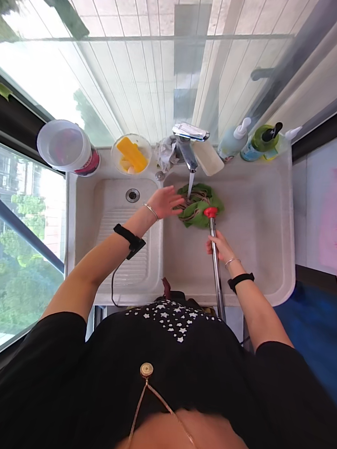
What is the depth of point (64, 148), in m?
0.497
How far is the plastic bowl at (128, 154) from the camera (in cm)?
61.0
